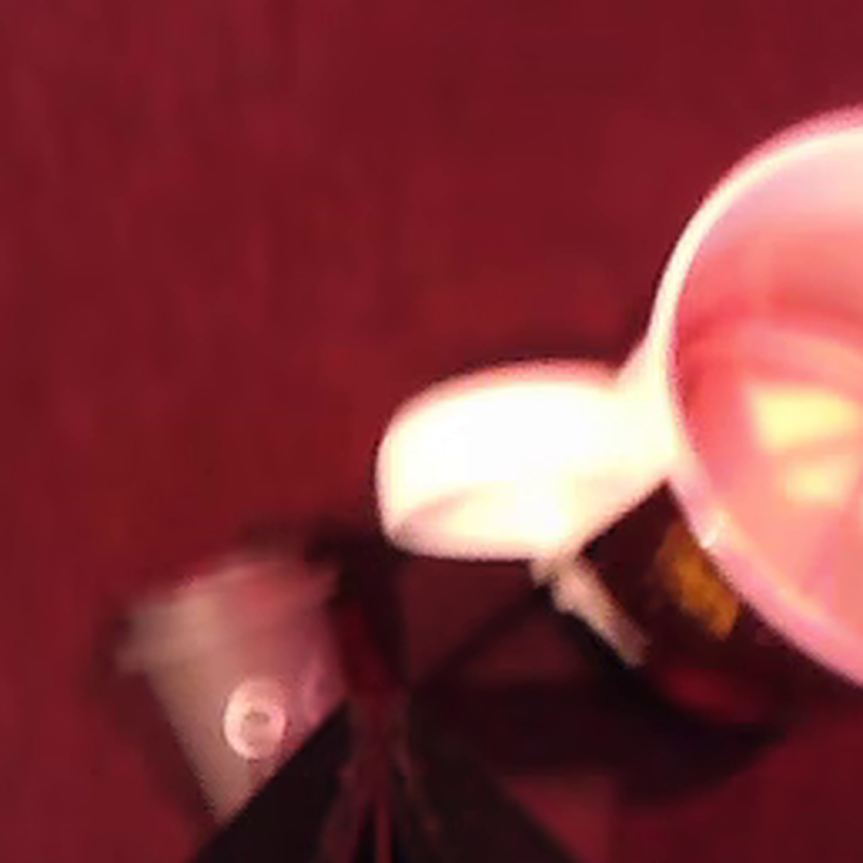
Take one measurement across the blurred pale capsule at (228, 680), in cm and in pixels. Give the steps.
True size ≈ 2.9 cm
Endpoints: (168, 717), (328, 619)
Apparent size = √((328 - 168)² + (717 - 619)²) = 188 px
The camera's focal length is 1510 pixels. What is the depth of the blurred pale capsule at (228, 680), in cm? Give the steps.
Depth = focal length · true size / apparent size = 1510 · 2.9 / 188 = 23.3 cm
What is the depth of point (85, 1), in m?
0.284
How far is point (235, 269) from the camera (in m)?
0.273
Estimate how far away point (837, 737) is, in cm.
26.4
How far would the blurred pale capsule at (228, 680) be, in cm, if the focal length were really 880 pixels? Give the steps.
Depth = focal length · true size / apparent size = 880 · 2.9 / 188 = 13.6 cm
